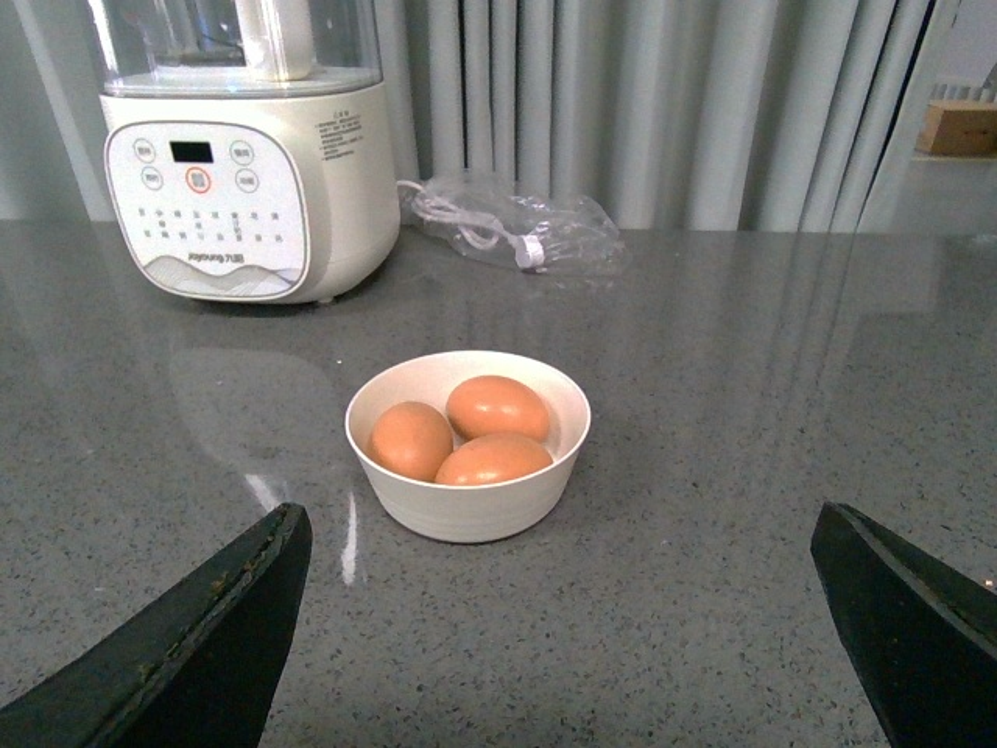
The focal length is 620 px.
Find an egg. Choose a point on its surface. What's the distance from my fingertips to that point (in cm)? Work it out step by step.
Where the fingertips would meet: at (548, 521), depth ≈ 10.0 cm
Egg: at (496, 458), depth ≈ 27.5 cm
Forward = object depth - fingertip depth = 27.5 - 10.0 = 17.5 cm
Right of the fingertips ≈ -1.0 cm
Down from the fingertips ≈ 1.2 cm
Total distance = sqrt(forward^2 + right^2 + down^2) = sqrt(17.5^2 + (-1.0)^2 + 1.2^2) = 17.6 cm
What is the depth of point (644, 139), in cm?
67.6
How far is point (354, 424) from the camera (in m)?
0.299
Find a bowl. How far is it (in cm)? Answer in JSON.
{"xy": [500, 510], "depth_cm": 26.8}
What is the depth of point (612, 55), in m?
0.644
